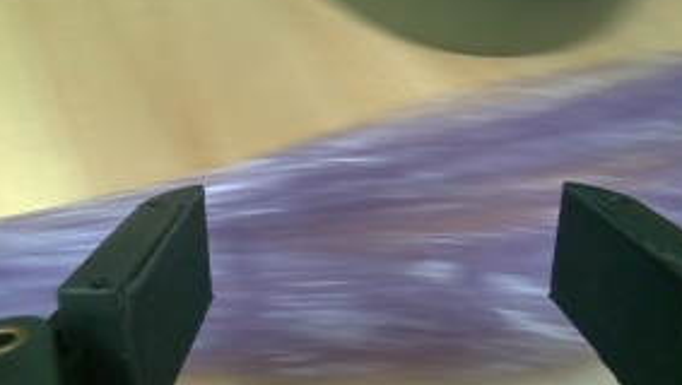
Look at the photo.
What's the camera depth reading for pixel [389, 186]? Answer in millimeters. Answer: around 170 millimeters
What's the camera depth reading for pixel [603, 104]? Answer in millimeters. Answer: around 193 millimeters
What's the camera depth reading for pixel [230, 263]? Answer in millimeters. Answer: around 153 millimeters
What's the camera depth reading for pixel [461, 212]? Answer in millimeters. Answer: around 166 millimeters
